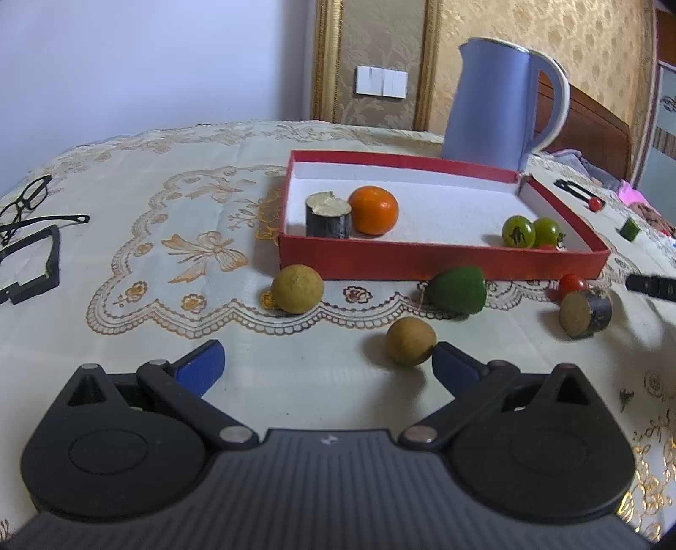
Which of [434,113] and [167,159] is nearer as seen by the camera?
[167,159]

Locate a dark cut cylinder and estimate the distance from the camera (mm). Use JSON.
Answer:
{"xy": [328, 218], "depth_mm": 219}

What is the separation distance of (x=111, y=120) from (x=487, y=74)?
976mm

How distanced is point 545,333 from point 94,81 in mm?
1134

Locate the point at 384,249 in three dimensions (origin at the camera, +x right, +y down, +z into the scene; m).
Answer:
(0.034, -0.012, 0.194)

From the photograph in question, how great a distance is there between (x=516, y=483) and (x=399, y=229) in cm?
24.3

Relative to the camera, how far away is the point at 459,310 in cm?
18.3

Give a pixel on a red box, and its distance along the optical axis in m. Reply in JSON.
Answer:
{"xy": [422, 258], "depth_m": 0.200}

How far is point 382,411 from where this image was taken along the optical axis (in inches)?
5.31

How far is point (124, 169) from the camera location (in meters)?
0.38

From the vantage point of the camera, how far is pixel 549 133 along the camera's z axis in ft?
1.19

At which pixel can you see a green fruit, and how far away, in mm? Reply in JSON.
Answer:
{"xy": [458, 289], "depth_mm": 180}

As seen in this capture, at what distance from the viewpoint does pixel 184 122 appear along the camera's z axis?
80.0 cm

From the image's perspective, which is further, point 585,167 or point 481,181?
point 585,167

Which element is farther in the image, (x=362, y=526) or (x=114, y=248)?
(x=114, y=248)

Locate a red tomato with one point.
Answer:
(572, 285)

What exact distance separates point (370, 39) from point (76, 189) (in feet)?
2.76

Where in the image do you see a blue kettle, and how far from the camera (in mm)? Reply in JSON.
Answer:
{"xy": [496, 108], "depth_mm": 378}

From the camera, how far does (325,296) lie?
0.651ft

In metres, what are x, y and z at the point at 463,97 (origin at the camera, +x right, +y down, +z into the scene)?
(0.211, -0.270, 0.415)

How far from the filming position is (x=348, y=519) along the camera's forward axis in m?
0.04

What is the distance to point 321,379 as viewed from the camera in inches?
5.85
